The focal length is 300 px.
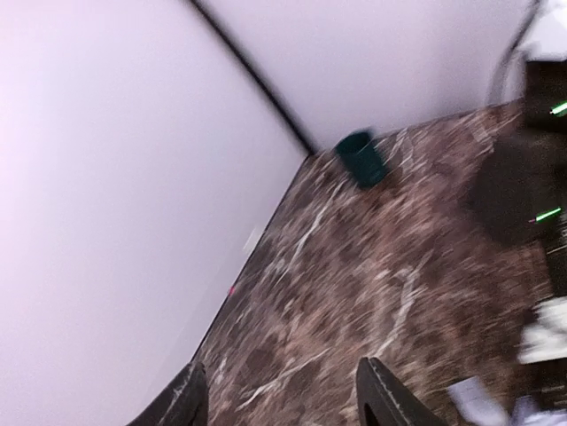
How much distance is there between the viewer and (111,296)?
0.476 m

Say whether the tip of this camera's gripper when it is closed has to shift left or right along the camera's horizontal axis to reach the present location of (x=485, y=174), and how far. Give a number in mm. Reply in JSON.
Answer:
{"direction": "right", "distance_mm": 127}

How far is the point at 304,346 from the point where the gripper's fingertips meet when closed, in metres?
0.354

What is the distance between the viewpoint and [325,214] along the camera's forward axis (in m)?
0.624

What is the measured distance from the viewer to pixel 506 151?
0.141m

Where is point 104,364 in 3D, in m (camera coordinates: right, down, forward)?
(-0.308, 0.268, 0.438)

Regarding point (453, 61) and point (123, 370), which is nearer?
point (123, 370)

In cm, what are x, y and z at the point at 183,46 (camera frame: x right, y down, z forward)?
(-22.8, -41.3, 65.1)

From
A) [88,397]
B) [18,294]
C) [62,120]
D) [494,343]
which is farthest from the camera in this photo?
[62,120]

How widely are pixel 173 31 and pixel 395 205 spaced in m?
0.651

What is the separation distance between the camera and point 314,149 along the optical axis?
36.27 inches

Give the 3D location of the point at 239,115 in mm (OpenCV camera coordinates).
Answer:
(-93, -251, 749)

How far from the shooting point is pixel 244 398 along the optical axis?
40.2 centimetres

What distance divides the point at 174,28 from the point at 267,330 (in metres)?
0.715

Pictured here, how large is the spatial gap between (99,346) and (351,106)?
31.22 inches

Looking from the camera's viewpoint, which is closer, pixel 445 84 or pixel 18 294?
pixel 18 294

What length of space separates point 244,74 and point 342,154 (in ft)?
1.335

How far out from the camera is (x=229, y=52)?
0.753 meters

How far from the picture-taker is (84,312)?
43.7 cm

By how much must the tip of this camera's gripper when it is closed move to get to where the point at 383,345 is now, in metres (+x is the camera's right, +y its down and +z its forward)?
(0.132, 0.110, 0.248)

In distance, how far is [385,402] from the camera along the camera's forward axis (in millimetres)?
69

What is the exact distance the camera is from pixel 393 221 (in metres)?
0.485

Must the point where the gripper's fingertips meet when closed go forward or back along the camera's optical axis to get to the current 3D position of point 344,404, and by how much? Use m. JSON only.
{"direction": "forward", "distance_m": 0.218}

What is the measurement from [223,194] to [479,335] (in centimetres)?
57.0

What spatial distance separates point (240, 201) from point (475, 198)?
0.589 meters

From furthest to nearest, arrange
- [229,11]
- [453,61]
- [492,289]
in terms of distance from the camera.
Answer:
[229,11]
[453,61]
[492,289]
